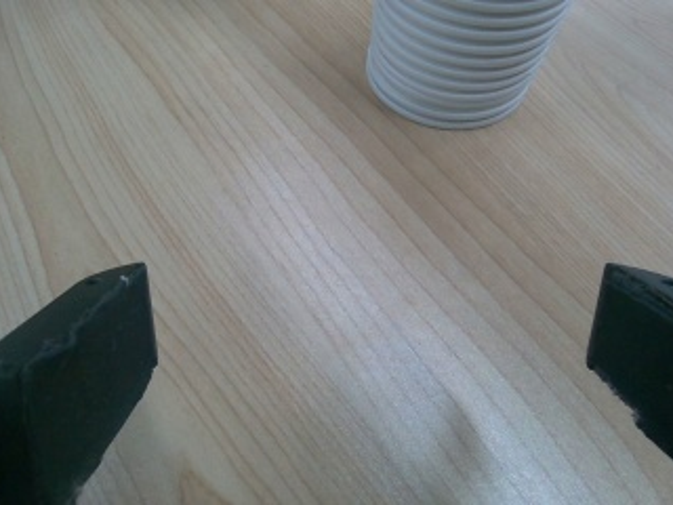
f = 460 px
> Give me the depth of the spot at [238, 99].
19.9 centimetres
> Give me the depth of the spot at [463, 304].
15.4 centimetres
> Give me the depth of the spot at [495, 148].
18.9 centimetres
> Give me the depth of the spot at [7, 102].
19.4 centimetres
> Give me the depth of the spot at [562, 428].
13.6 centimetres
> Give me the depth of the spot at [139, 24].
22.3 centimetres
